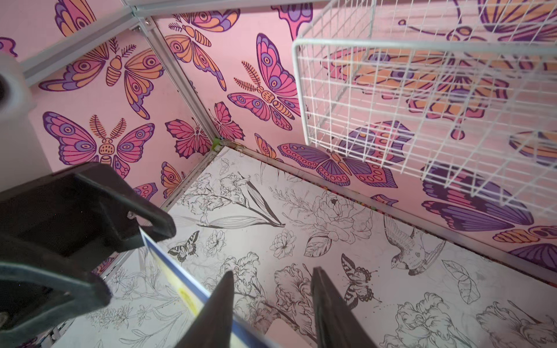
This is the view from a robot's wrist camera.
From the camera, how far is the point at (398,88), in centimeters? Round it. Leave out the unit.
28

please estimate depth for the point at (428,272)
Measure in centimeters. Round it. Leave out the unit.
37

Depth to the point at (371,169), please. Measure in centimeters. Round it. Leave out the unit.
42

